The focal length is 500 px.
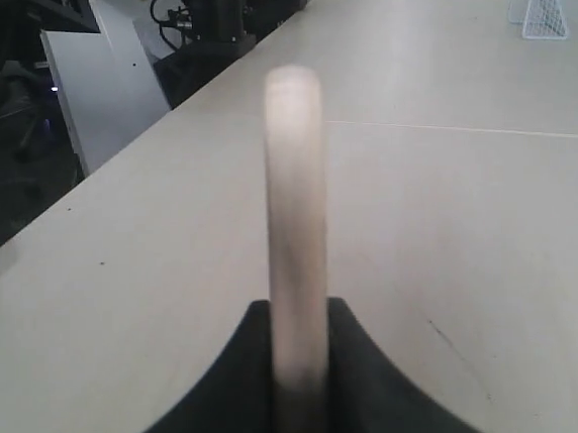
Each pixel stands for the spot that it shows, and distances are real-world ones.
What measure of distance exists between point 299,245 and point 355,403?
2.6 centimetres

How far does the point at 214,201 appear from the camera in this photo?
46.6cm

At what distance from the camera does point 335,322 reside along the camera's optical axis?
0.337 ft

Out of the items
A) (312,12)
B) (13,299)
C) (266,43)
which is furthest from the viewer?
(312,12)

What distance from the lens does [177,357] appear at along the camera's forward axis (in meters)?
0.31

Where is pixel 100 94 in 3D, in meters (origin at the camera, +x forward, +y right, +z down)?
(1.187, -0.450, -0.292)

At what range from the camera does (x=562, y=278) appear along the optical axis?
36.3 centimetres

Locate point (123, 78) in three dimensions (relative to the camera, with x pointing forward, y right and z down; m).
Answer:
(1.138, -0.379, -0.318)

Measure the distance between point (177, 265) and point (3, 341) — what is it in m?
0.12

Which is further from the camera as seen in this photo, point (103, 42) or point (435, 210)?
point (103, 42)

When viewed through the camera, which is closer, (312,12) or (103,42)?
(103,42)

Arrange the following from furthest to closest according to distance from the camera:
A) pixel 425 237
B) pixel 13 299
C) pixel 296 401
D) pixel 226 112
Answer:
1. pixel 226 112
2. pixel 425 237
3. pixel 13 299
4. pixel 296 401

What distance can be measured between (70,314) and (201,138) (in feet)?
1.00

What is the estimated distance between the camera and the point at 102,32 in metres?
1.10

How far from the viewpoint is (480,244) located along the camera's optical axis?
0.40 meters

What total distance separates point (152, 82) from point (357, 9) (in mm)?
599

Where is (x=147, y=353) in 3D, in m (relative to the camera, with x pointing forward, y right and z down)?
(0.310, -0.087, 0.084)

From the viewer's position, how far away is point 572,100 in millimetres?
676

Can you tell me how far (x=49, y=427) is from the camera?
0.880 ft

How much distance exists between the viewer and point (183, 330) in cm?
32.5

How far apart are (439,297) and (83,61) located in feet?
3.54

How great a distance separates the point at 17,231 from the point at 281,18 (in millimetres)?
1062

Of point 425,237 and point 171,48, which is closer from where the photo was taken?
point 425,237
